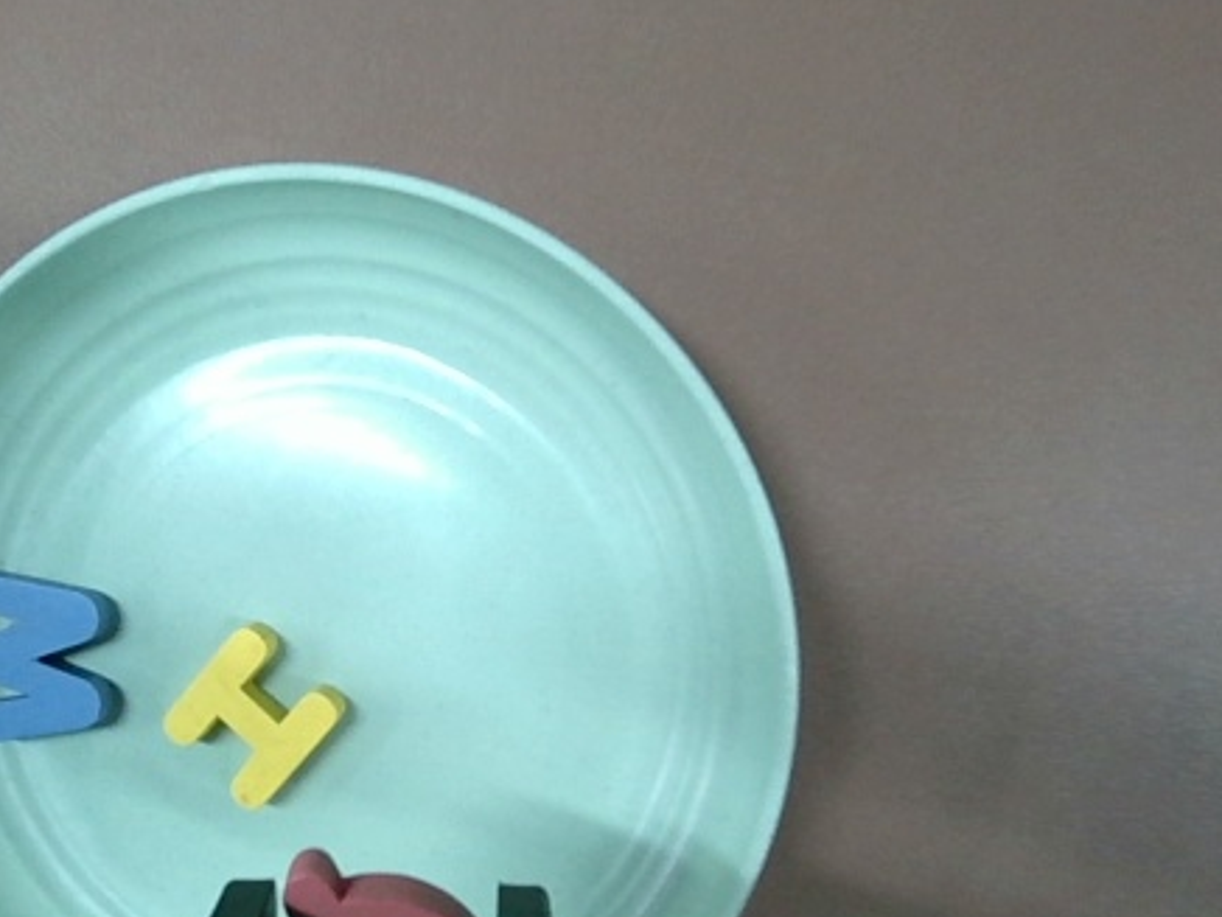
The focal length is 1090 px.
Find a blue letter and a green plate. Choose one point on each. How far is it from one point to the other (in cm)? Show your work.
Blue letter: pixel (60, 618), depth ≈ 24.1 cm
Green plate: pixel (340, 408), depth ≈ 23.4 cm
Difference across the image ≈ 7.8 cm
Depth difference = 24.1 - 23.4 = 0.7 cm
Straight-line distance = sqrt(difference across the image^2 + depth difference^2) = sqrt(7.8^2 + 0.7^2) = 7.8 cm
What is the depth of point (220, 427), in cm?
23.8
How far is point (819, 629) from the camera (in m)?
0.224
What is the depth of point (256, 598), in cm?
24.0
